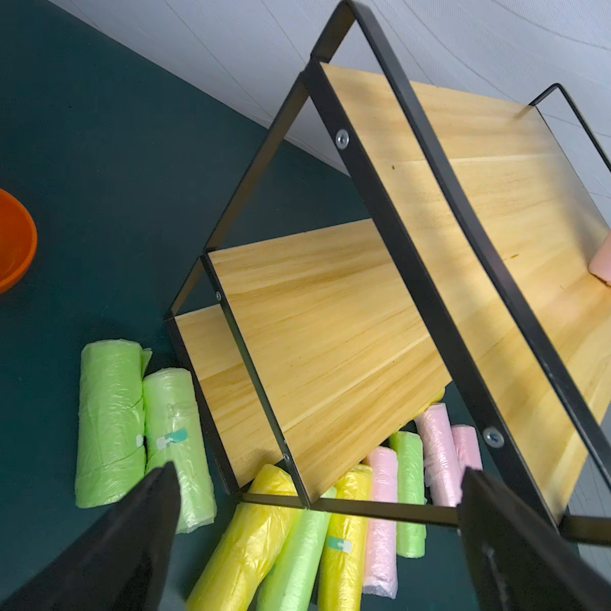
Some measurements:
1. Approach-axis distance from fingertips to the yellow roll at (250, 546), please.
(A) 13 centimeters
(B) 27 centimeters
(A) 13 centimeters
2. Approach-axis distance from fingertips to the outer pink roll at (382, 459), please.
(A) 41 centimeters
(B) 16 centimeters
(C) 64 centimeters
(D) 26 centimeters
(D) 26 centimeters
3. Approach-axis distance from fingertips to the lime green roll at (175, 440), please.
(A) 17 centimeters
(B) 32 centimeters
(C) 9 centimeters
(A) 17 centimeters
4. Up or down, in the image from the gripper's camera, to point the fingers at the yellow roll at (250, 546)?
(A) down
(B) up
(A) down
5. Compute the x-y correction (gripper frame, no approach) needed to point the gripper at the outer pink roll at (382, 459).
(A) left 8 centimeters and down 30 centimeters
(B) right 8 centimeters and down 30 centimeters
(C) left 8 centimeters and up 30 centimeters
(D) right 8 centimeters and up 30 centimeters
(B) right 8 centimeters and down 30 centimeters
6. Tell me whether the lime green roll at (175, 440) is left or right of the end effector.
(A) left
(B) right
(A) left
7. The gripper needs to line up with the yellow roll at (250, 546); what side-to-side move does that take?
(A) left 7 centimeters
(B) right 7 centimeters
(A) left 7 centimeters
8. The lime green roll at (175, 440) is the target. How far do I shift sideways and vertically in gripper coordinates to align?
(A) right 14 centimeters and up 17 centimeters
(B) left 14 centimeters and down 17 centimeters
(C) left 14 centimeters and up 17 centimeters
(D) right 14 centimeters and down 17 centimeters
(B) left 14 centimeters and down 17 centimeters
